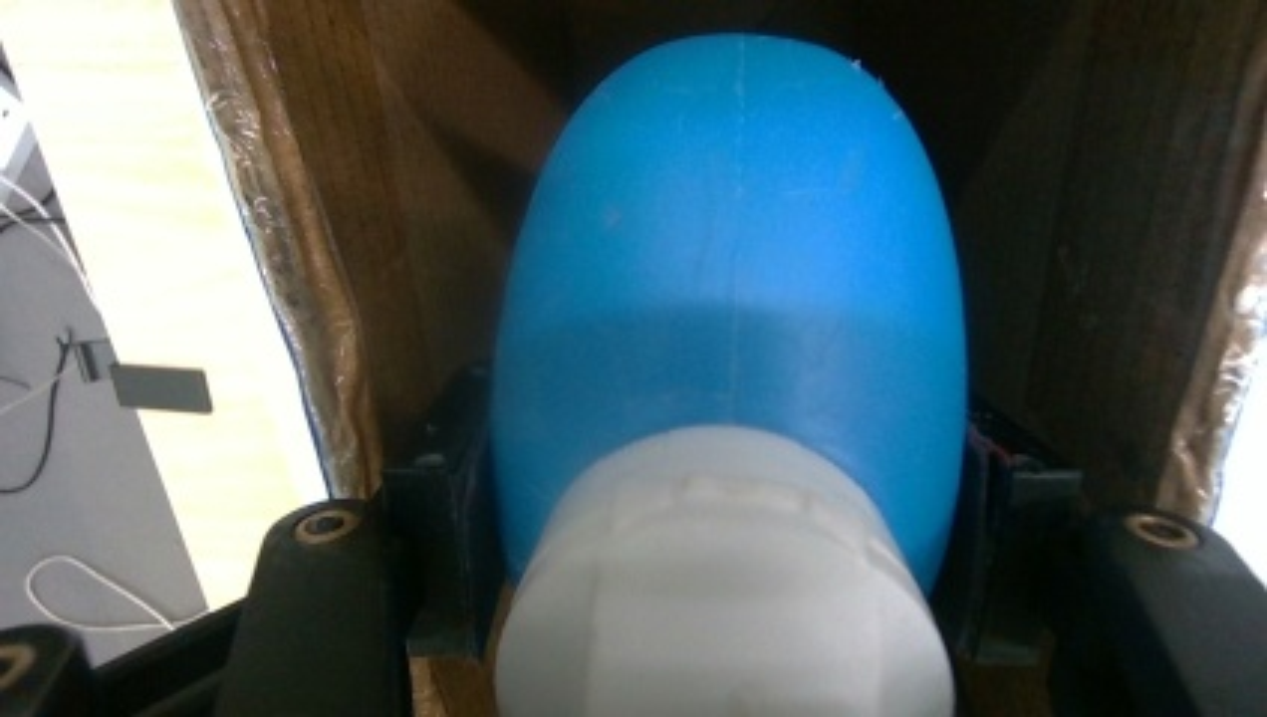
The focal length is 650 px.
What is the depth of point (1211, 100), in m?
0.09
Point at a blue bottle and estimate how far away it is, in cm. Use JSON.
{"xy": [730, 282], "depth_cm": 7.0}
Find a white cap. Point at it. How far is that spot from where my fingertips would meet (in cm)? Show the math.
Where the fingertips would meet: at (689, 403), depth ≈ 11.4 cm
White cap: at (724, 590), depth ≈ 5.4 cm
Forward = object depth − fingertip depth = 5.4 − 11.4 = -6.0 cm
Right of the fingertips ≈ -0.2 cm
Down from the fingertips ≈ 1.2 cm
Straight-line distance = √(forward² + right² + down²) = √((-6.0)² + (-0.2)² + 1.2²) = 6.1 cm
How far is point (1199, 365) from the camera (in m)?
0.09
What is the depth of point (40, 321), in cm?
116.5
